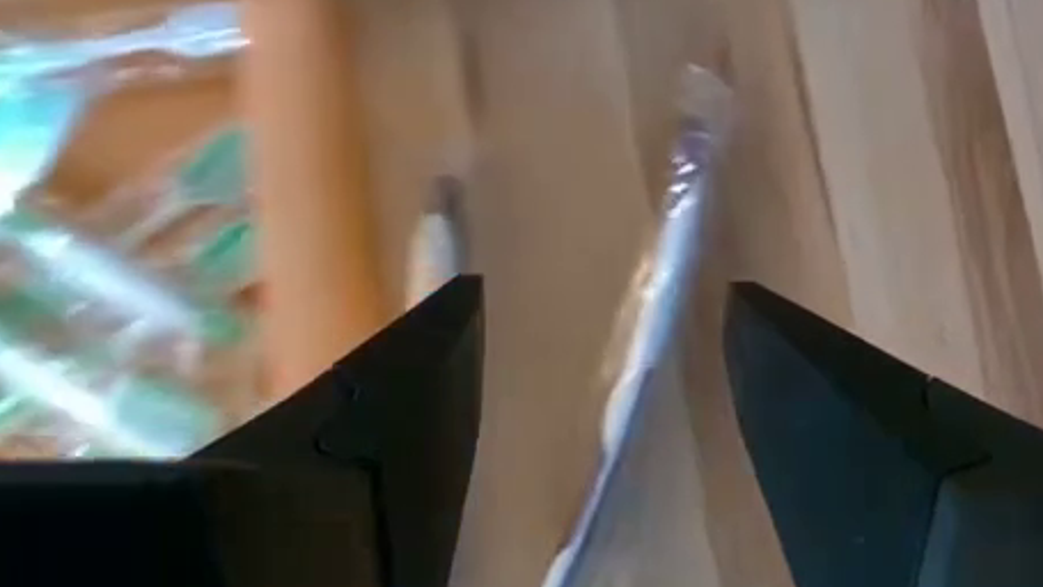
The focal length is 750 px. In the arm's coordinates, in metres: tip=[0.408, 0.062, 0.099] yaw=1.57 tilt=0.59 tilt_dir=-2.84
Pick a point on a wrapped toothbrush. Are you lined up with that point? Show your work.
Wrapped toothbrush: pixel (661, 274)
Going straight down, the gripper lands at: (643, 337)
Gap right in the picture ≈ 0.006 m
Gap up in the picture ≈ 0.016 m
Picture right, in the arm's axes = (cos(yaw), sin(yaw)) = (cos(1.57), sin(1.57)) = (0.001, 1.000)
Picture up, in the arm's axes = (-sin(yaw), cos(yaw)) = (-1.000, 0.001)
Move = gap right · picture right + gap up · picture up = 0.006 · (0.001, 1.000) + 0.016 · (-1.000, 0.001) = (-0.016, 0.006) m
Goal = tip + move = (0.408, 0.062) + (-0.016, 0.006) = (0.392, 0.068) m
Distance to move = √((-0.016)² + 0.006²) = 0.017 m
Lined up (within 0.02 m)? 0.017 < 0.02, so yes
